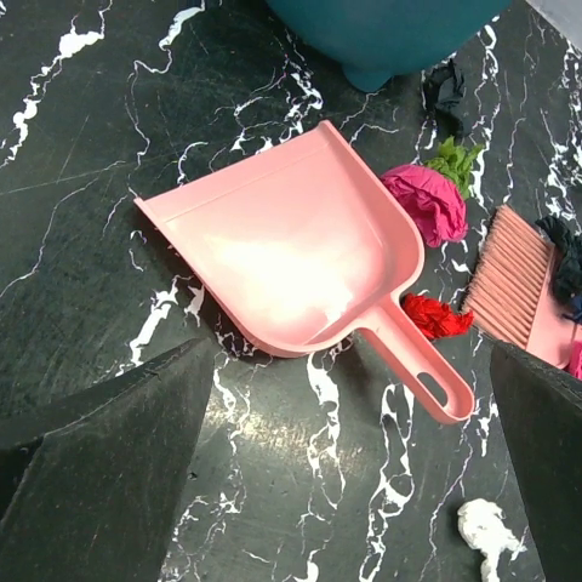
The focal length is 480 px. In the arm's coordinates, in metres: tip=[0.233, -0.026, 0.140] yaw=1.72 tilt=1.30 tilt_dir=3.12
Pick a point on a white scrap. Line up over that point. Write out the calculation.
White scrap: at (483, 530)
Going straight down, the gripper lands at: (230, 404)
Error right in the picture ≈ 0.160 m
Error up in the picture ≈ -0.066 m
Picture right, in the arm's axes = (cos(yaw), sin(yaw)) = (cos(1.72), sin(1.72)) = (-0.149, 0.989)
Picture up, in the arm's axes = (-sin(yaw), cos(yaw)) = (-0.989, -0.149)
Move = error right × picture right + error up × picture up = 0.160 × (-0.149, 0.989) + (-0.066) × (-0.989, -0.149) = (0.041, 0.168) m
Goal = tip + move = (0.233, -0.026) + (0.041, 0.168) = (0.274, 0.142) m
Length of the move = √(0.041² + 0.168²) = 0.173 m
Already lined up (within 0.02 m)? 0.173 ≥ 0.02, so no
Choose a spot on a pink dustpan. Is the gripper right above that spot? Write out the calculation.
Pink dustpan: at (295, 237)
Going straight down, the gripper lands at: (230, 404)
Error right in the picture ≈ 0.029 m
Error up in the picture ≈ 0.106 m
Picture right, in the arm's axes = (cos(yaw), sin(yaw)) = (cos(1.72), sin(1.72)) = (-0.149, 0.989)
Picture up, in the arm's axes = (-sin(yaw), cos(yaw)) = (-0.989, -0.149)
Move = error right × picture right + error up × picture up = 0.029 × (-0.149, 0.989) + 0.106 × (-0.989, -0.149) = (-0.109, 0.013) m
Goal = tip + move = (0.233, -0.026) + (-0.109, 0.013) = (0.124, -0.013) m
Length of the move = √((-0.109)² + 0.013²) = 0.110 m
Lined up (within 0.02 m)? 0.110 ≥ 0.02, so no
